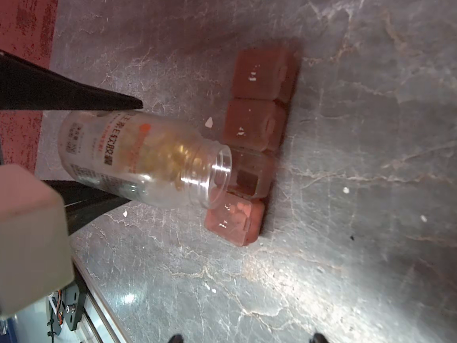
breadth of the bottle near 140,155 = 4.5 cm
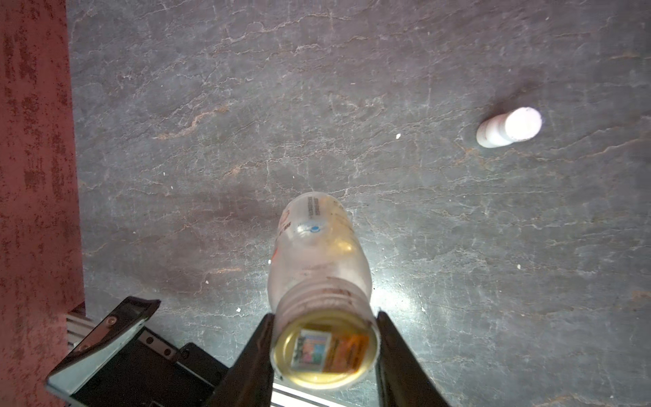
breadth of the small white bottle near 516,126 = 2.9 cm
